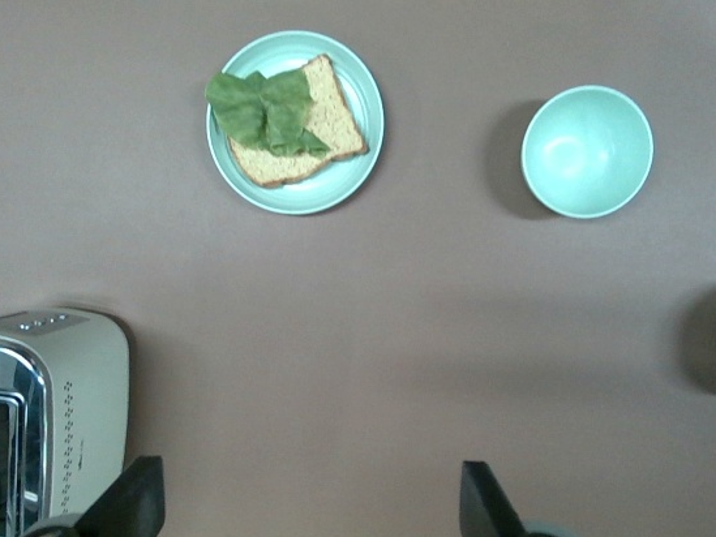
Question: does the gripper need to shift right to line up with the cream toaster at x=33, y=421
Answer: No

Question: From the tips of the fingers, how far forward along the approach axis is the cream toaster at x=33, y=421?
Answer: Roughly 11.2 inches.

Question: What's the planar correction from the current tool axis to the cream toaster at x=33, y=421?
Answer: Left 10.8 inches; down 3.0 inches.

